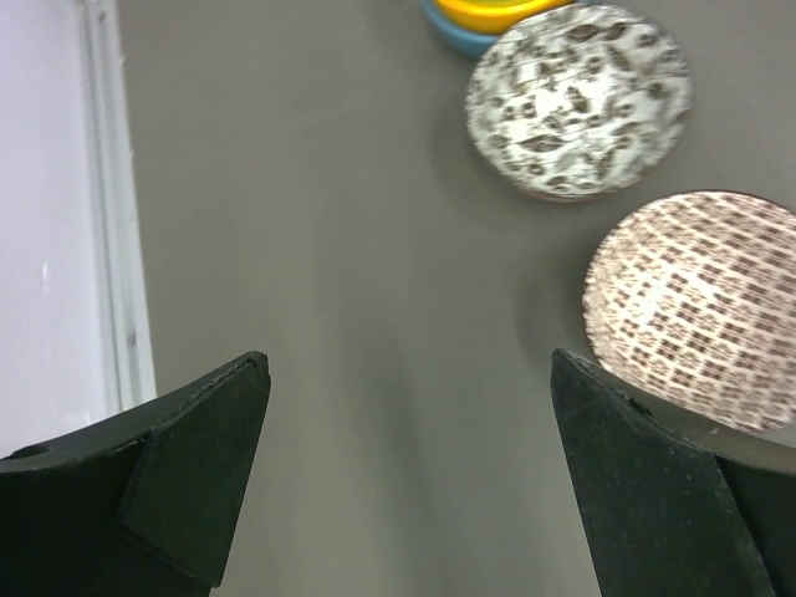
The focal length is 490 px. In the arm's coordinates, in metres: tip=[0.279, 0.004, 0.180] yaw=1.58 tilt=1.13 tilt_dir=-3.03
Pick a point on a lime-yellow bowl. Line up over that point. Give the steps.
Lime-yellow bowl: at (493, 18)
Where the gripper would land: (468, 391)
Gap right in the picture ≈ 0.029 m
Gap up in the picture ≈ 0.211 m
Picture right, in the arm's axes = (cos(yaw), sin(yaw)) = (cos(1.58), sin(1.58)) = (-0.009, 1.000)
Picture up, in the arm's axes = (-sin(yaw), cos(yaw)) = (-1.000, -0.009)
Move = gap right × picture right + gap up × picture up = 0.029 × (-0.009, 1.000) + 0.211 × (-1.000, -0.009) = (-0.211, 0.027) m
New position = tip + move = (0.279, 0.004) + (-0.211, 0.027) = (0.068, 0.031) m
Length of the move = √((-0.211)² + 0.027²) = 0.213 m
Lined up already (within 0.02 m)? 0.213 ≥ 0.02, so no
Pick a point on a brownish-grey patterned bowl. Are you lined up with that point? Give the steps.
Brownish-grey patterned bowl: at (578, 96)
Where the gripper would land: (468, 391)
Gap right in the picture ≈ 0.079 m
Gap up in the picture ≈ 0.181 m
Picture right, in the arm's axes = (cos(yaw), sin(yaw)) = (cos(1.58), sin(1.58)) = (-0.009, 1.000)
Picture up, in the arm's axes = (-sin(yaw), cos(yaw)) = (-1.000, -0.009)
Move = gap right × picture right + gap up × picture up = 0.079 × (-0.009, 1.000) + 0.181 × (-1.000, -0.009) = (-0.182, 0.077) m
New position = tip + move = (0.279, 0.004) + (-0.182, 0.077) = (0.097, 0.081) m
Length of the move = √((-0.182)² + 0.077²) = 0.198 m
Lined up (within 0.02 m)? 0.198 ≥ 0.02, so no
